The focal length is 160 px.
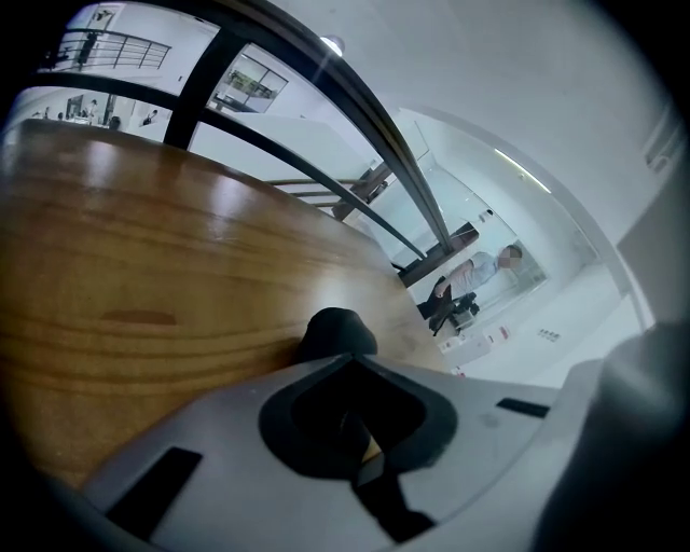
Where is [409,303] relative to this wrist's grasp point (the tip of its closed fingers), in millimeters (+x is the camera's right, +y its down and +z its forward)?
(184, 34, 376)

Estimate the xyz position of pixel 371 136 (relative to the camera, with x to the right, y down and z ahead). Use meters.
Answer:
(0.060, -0.351, 0.333)

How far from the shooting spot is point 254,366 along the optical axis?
110mm

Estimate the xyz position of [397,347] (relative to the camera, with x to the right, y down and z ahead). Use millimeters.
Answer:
(94, 137, 287)

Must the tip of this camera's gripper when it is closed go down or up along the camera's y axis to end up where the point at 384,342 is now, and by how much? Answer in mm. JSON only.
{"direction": "down", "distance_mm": 62}

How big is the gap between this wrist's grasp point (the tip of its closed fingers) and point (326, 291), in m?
0.130

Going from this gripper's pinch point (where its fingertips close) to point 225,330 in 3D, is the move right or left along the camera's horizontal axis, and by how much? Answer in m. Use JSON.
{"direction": "left", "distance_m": 0.106}

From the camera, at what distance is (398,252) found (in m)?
3.598

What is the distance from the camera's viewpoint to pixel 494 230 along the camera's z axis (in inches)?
94.38

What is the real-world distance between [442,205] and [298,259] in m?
3.866

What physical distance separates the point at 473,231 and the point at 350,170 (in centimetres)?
164.6

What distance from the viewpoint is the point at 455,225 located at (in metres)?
2.878

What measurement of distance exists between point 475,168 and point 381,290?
4.078 metres

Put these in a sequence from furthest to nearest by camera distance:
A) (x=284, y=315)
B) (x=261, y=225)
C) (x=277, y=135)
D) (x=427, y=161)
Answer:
(x=427, y=161) → (x=277, y=135) → (x=261, y=225) → (x=284, y=315)

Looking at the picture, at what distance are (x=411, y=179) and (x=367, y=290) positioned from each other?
0.431 meters

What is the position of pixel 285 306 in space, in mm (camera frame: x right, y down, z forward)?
(-67, 33, 166)

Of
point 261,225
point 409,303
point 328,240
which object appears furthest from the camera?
point 409,303

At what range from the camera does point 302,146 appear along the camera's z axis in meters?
1.401

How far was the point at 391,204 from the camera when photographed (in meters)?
3.663

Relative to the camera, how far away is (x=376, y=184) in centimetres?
207.0

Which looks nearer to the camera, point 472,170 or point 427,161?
point 472,170

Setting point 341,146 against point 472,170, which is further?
point 472,170

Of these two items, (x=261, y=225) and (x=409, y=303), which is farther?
(x=409, y=303)

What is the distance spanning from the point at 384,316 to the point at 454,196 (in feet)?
12.650

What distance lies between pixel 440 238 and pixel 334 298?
1.017 meters

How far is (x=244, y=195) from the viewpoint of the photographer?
213mm

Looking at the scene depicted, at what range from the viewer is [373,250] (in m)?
0.513
